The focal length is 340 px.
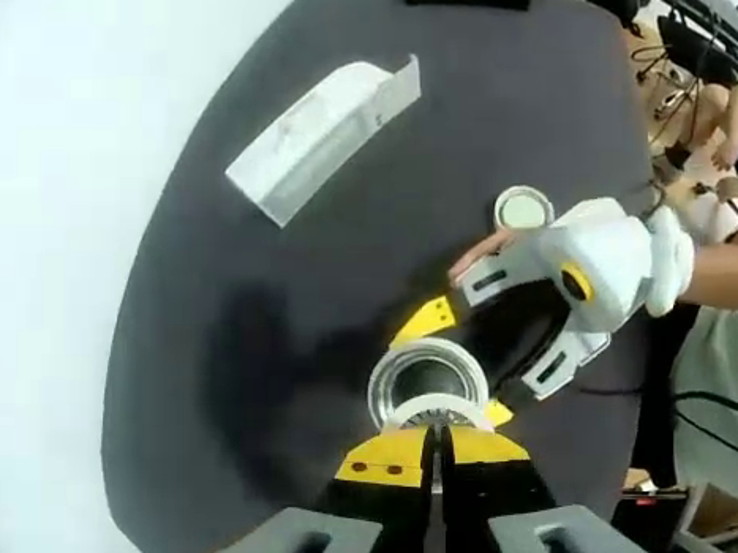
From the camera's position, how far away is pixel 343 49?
441 millimetres

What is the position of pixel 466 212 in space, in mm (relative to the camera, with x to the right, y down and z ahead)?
(99, -66, 328)

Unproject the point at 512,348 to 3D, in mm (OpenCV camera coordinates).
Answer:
(132, 68, 285)

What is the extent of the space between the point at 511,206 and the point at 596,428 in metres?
0.241

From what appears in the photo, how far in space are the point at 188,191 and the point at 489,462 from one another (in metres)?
0.496

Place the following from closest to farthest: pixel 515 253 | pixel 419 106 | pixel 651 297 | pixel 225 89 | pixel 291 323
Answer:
pixel 651 297, pixel 515 253, pixel 291 323, pixel 419 106, pixel 225 89

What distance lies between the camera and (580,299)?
15.0cm

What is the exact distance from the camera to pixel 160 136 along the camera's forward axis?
419 mm

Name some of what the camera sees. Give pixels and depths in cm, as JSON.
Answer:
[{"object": "white box", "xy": [329, 133], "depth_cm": 31.9}, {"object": "small round lid", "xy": [523, 207], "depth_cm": 29.9}]

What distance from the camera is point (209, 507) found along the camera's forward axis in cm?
30.9

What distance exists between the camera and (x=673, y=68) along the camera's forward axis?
3.226 ft

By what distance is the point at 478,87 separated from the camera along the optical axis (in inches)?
14.53

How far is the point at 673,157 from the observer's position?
2.835 feet

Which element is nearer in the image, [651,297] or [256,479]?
[651,297]

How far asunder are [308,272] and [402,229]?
0.351 ft

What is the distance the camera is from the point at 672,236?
0.116 meters

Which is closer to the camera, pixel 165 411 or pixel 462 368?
pixel 462 368

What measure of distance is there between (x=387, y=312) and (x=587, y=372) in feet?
0.673
